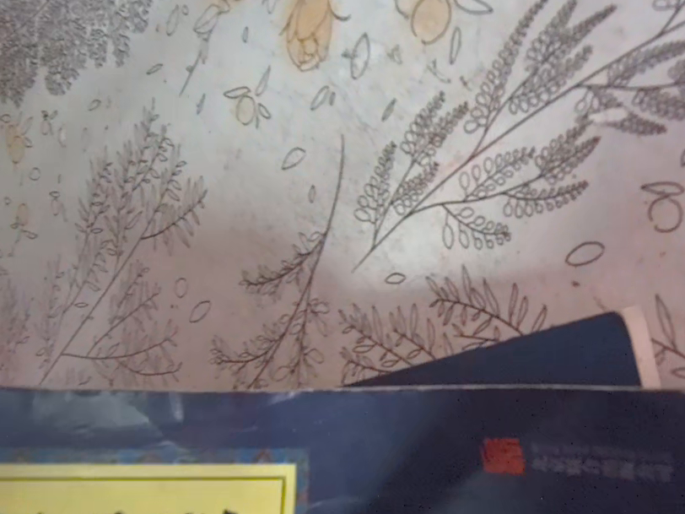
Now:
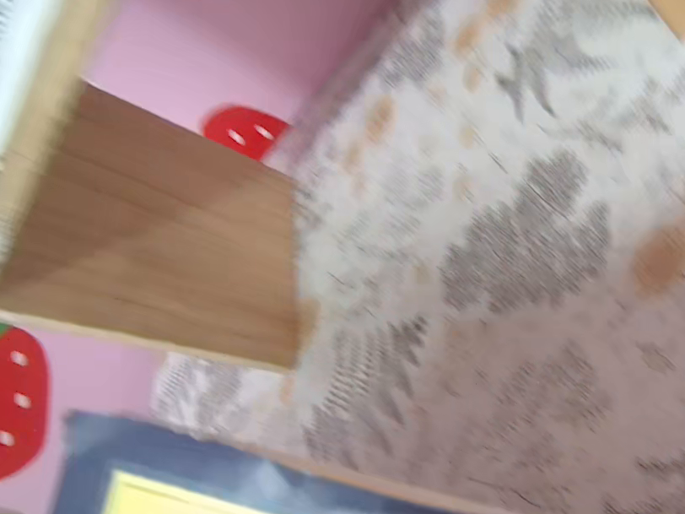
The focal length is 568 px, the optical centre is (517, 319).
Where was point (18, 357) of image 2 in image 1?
out of view
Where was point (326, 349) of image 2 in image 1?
out of view
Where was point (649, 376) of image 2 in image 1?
[243, 139]
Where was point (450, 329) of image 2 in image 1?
[11, 136]
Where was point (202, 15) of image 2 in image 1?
out of view
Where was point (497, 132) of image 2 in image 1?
out of view
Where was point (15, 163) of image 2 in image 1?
out of view
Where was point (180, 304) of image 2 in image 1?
out of view
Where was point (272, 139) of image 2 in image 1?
out of view
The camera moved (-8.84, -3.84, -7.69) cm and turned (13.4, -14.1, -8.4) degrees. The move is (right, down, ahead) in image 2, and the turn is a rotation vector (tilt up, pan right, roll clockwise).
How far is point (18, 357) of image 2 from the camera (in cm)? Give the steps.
Same point in image 1: out of view, so can't triangulate
Depth by eye ≈ 69.1 cm
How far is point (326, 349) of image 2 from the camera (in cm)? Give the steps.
Same point in image 1: out of view, so can't triangulate
Depth by eye ≈ 45.3 cm
